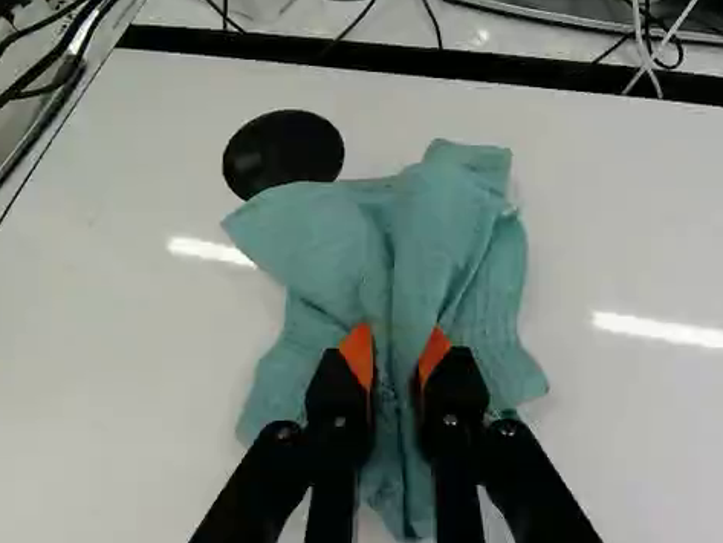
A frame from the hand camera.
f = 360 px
From the camera's viewpoint, is the spot at (642, 283) closer in than the spot at (393, 152)?
Answer: yes
From the camera's viewpoint, is the spot at (691, 484) closer in than the black disc located at (280, 152)?
Answer: yes
From the camera's viewpoint, is the spot at (121, 225) closer in than the spot at (405, 490)?
Answer: no
Please compute the straight-line distance between the spot at (393, 152) and the black disc located at (280, 152).
Answer: 3.3 inches
From where this photo was taken, how far away is the spot at (496, 167)?
Answer: 9.2 inches
I'd like the distance from the camera to the spot at (60, 529).
Answer: 7.3 inches
Please determine how far apart the spot at (642, 283) and the spot at (496, 167) are.
Answer: 4.6 inches
